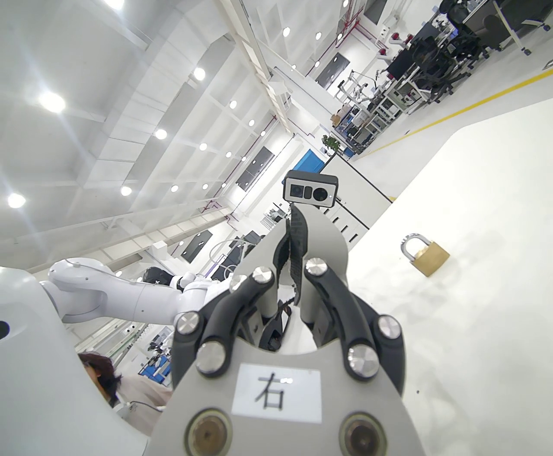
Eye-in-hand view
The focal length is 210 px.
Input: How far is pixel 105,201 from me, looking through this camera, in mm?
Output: Pixel 105,201 sits 4334 millimetres from the camera.
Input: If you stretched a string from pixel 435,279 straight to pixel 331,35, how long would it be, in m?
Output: The real-world distance between pixel 435,279 and pixel 331,35 is approximately 8.564 metres.
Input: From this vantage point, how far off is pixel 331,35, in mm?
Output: Pixel 331,35 is at a depth of 5983 millimetres.
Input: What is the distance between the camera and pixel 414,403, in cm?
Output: The depth of pixel 414,403 is 20.0 centimetres.
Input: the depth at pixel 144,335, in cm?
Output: From the viewpoint of this photo, pixel 144,335 is 561.9 centimetres away.
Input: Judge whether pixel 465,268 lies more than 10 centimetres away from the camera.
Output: yes
